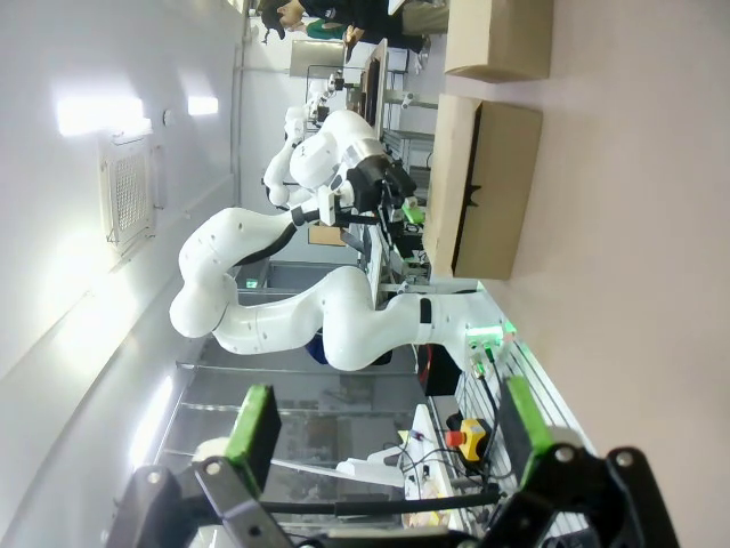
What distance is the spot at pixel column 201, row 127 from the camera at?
Maybe 390.3 centimeters.
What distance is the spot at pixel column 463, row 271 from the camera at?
Maybe 54.9 centimeters.
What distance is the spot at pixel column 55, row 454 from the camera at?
Maybe 173.3 centimeters.
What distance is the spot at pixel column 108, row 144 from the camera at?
Maybe 218.2 centimeters.
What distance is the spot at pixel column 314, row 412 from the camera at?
Maybe 398.3 centimeters.
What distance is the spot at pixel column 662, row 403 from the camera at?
Maybe 25.5 centimeters.
